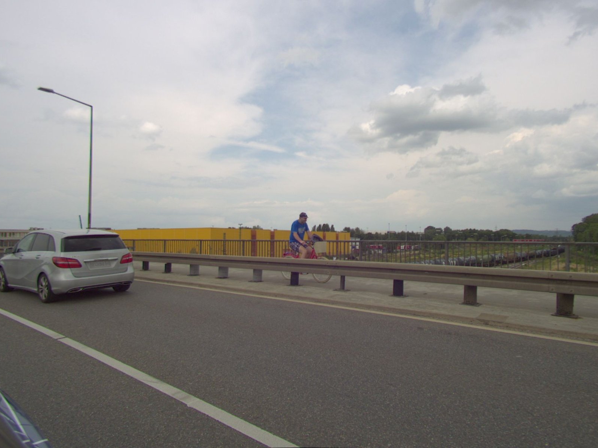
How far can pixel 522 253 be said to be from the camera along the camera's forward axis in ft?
26.5

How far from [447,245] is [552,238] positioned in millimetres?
2181

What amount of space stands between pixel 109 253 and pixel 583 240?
373 inches

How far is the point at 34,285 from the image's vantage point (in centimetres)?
817

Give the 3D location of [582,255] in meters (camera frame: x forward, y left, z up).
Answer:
(7.48, -5.76, -0.63)

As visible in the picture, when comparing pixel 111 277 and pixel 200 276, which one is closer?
pixel 111 277

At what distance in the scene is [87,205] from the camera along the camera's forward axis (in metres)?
21.0

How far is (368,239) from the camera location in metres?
10.6

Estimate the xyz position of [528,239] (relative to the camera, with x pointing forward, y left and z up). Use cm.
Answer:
(801, -499, -33)

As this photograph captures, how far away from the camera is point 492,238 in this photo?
8446 millimetres

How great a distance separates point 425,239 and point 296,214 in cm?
340

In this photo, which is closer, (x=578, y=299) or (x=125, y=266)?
(x=578, y=299)

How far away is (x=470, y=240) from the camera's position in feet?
28.9

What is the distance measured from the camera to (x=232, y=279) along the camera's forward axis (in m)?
10.1

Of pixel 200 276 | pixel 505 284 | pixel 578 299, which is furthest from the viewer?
pixel 200 276

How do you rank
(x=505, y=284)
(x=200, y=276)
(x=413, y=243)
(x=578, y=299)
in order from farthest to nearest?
(x=200, y=276)
(x=413, y=243)
(x=578, y=299)
(x=505, y=284)

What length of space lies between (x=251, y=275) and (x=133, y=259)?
3956 mm

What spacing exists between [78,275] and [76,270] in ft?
0.43

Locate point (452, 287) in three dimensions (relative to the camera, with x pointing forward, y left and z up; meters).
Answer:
(7.79, -3.22, -1.30)

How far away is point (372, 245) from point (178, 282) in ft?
18.1

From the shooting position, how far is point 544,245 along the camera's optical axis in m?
7.77

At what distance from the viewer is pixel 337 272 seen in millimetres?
7650

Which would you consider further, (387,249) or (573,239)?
(387,249)
